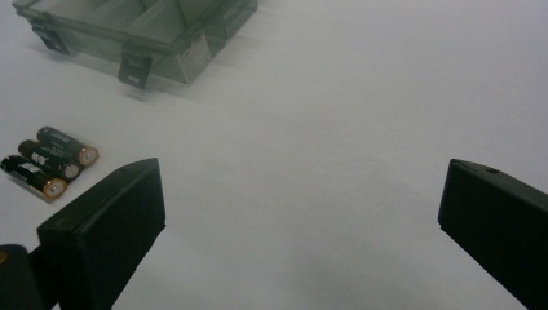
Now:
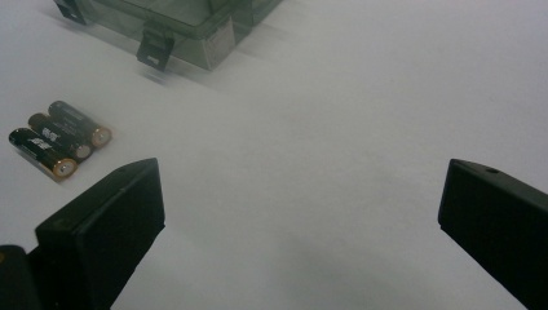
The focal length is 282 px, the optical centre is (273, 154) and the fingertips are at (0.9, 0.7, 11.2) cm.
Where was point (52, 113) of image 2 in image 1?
[40, 138]
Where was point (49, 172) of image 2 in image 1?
[40, 194]
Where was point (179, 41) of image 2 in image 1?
[156, 60]
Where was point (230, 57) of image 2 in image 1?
[207, 69]
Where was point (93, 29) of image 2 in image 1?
[77, 57]
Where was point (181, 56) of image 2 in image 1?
[160, 73]
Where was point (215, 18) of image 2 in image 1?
[187, 34]
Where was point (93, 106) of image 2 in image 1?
[79, 128]
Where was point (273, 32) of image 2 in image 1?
[246, 43]
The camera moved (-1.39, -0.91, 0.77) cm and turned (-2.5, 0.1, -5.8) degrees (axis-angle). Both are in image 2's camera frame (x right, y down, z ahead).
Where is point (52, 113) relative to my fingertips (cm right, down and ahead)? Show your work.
Match in image 1: (40, 138)
Lens distortion: small
Without the rotation = (40, 138) rotated by (2.5, -0.1, 5.8) degrees = (41, 102)
Disparity in x = 41 - 52 = -11 px
Pixels from centre = 41 - 273 = -232 px
Depth = (focal length * move right - pixels from centre * move ahead) / disparity = (282 * (-1.39) - (-232) * 0.77) / (-11) = (-391.98 - (-178.64)) / (-11) = -213.34 / (-11) = 19.4 cm
Right of the camera: about -15.4 cm
Down from the camera: about -2.9 cm
Offset = (right, down, depth) - fingertips = (-15.4, -2.9, 19.4) - (0.9, 0.7, 11.2) = (-16.3, -3.6, 8.2) cm
Would closing now pinch that exact spot? no
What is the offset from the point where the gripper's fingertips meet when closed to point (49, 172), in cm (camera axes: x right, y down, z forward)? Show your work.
Match in image 1: (40, 194)
Lens distortion: small
Without the rotation = (40, 194) rotated by (2.5, -0.1, 5.8) degrees = (38, 158)
Disparity in y = 158 - 172 = -14 px
Pixels from centre = 158 - 154 = 4 px
Depth = (focal length * move down - pixels from centre * move ahead) / disparity = (282 * (-0.91) - 4 * 0.77) / (-14) = (-256.62 - 3.08) / (-14) = -259.7 / (-14) = 18.6 cm
Right of the camera = (x - centre x) * depth / focal length = (49 - 273) * 18.6 / 282 = -14.8 cm
Down from the camera = (y - centre y) * depth / focal length = (172 - 154) * 18.6 / 282 = 1.2 cm
Offset = (right, down, depth) - fingertips = (-14.8, 1.2, 18.6) - (0.9, 0.7, 11.2) = (-15.7, 0.5, 7.4) cm
Would closing now pinch that exact spot? no
